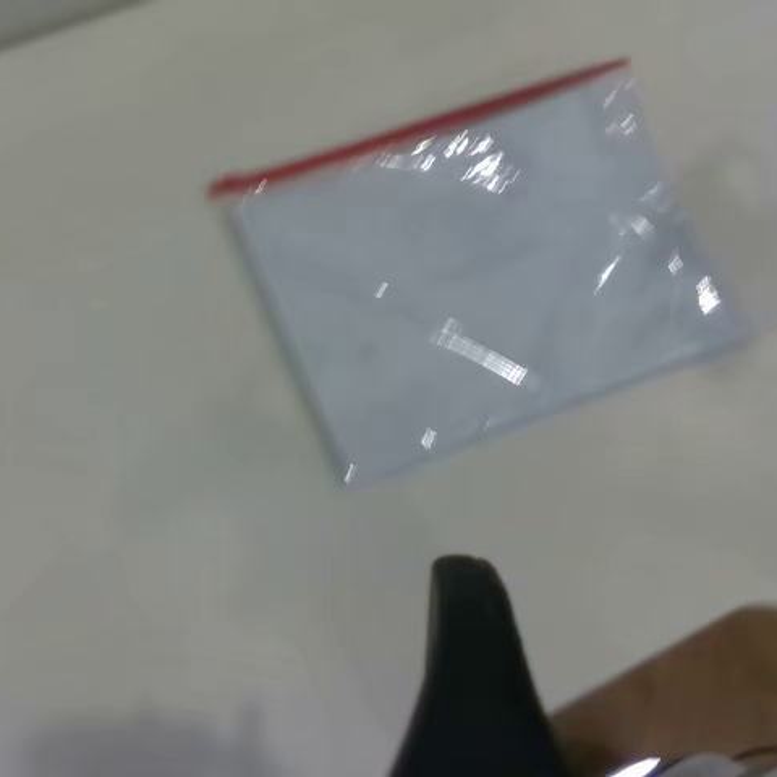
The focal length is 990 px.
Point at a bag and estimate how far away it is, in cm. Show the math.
Pixel: (489, 274)
Edge pixels: (275, 337), (669, 190)
Size in pixels = sqrt((669 - 275)**2 + (337 - 190)**2) = 421 px
Real size ~ 24.8 cm
Distance = focal length * real size / size in pixels = 990 * 24.8 / 421 = 58.3 cm
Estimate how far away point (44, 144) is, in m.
0.55
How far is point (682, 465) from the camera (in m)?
0.55
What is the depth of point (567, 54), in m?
0.61
